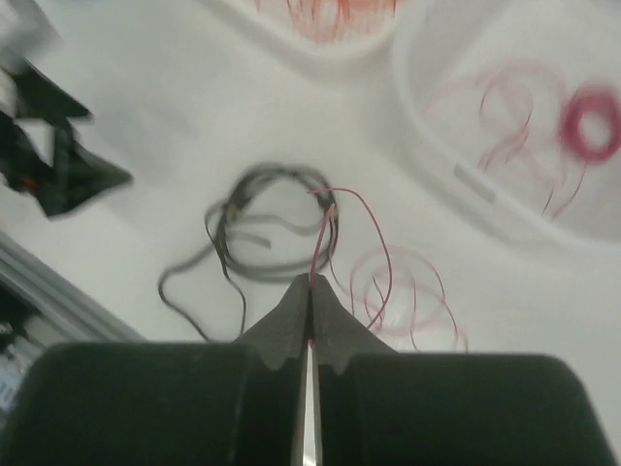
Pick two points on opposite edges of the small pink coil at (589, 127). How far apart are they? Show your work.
Actual size ≈ 9.4 cm
Endpoints: (589, 86), (589, 163)
Size in pixels = 163 − 86 = 77 px
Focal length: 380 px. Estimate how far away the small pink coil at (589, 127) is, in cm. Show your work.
Depth = focal length × actual size / size in pixels = 380 × 9.4 / 77 = 46.4 cm
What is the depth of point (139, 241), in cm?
47.4
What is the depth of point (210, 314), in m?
0.453
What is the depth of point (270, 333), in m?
0.085
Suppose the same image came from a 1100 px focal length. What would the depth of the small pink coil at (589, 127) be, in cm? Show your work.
Depth = focal length × actual size / size in pixels = 1100 × 9.4 / 77 = 134.3 cm
